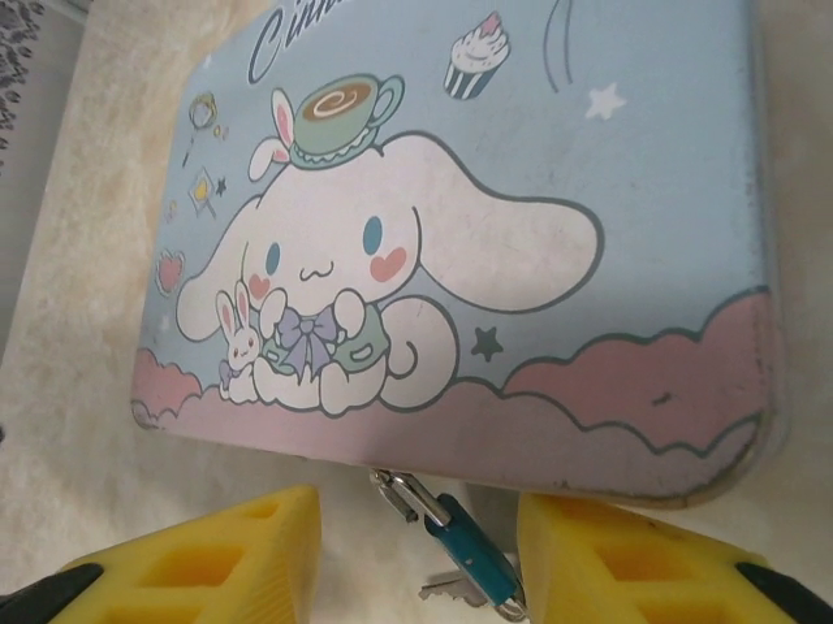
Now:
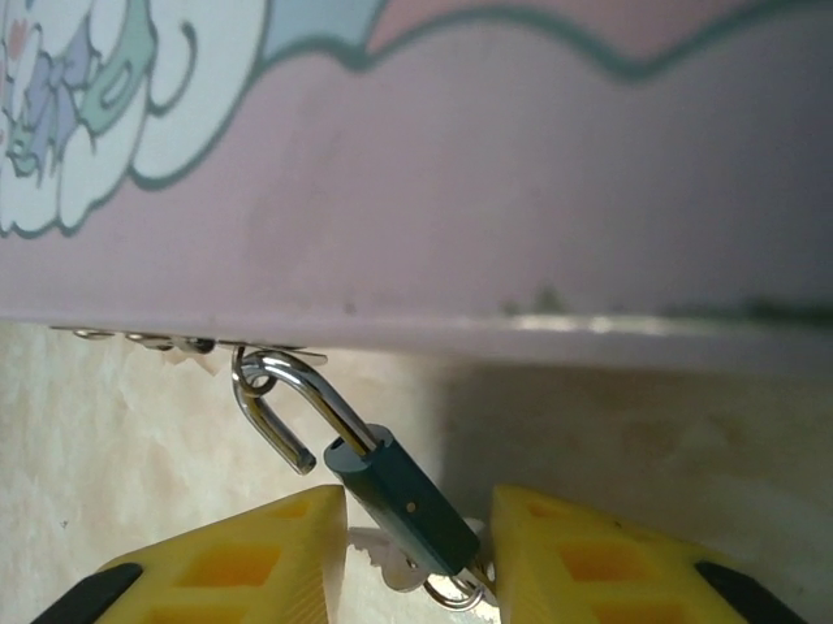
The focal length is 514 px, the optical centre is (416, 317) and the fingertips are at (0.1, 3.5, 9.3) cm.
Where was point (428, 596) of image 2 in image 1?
[496, 612]
